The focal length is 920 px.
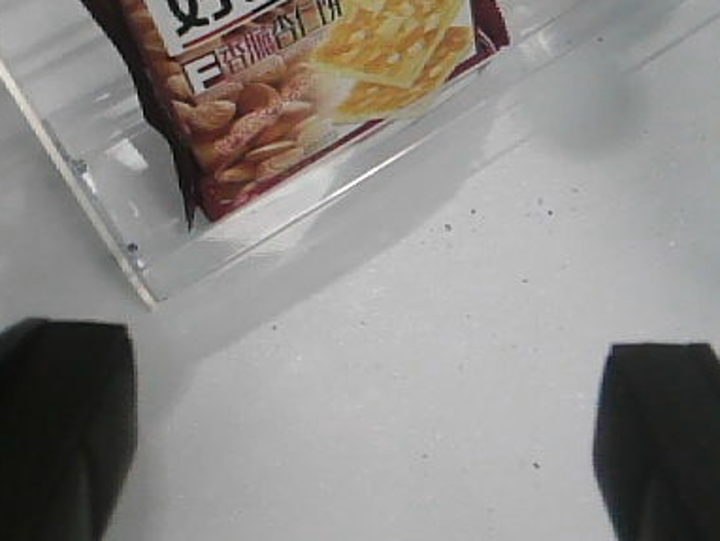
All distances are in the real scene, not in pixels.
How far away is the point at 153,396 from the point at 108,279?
5.1cm

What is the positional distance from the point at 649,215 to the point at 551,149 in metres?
0.047

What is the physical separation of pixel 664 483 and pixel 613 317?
26.1 centimetres

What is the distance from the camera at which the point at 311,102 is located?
329mm

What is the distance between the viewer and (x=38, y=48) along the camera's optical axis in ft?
1.324

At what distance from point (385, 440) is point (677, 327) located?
11.4cm

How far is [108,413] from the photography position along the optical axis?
103mm

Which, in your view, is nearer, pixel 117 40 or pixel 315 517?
pixel 117 40

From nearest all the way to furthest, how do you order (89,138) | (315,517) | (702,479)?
(702,479) → (315,517) → (89,138)

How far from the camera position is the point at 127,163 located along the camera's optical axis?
1.238 ft

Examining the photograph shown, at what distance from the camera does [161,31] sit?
0.920 feet

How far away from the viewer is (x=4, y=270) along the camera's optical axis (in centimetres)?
36.1

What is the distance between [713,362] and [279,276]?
259mm

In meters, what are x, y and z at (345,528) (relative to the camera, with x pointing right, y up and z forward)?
(-0.005, -0.085, 0.317)

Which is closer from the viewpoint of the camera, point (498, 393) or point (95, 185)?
point (498, 393)

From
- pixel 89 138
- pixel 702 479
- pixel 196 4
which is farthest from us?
pixel 89 138

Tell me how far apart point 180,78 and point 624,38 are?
0.667 feet

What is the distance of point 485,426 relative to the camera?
32.7 centimetres

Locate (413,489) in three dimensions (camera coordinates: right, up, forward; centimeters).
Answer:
(1.8, -7.3, 32.1)

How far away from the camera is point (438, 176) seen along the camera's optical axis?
36.9 cm

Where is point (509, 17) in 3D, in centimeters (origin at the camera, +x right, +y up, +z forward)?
(6.6, 11.2, 40.0)

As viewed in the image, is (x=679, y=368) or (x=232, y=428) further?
(x=232, y=428)

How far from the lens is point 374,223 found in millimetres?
361
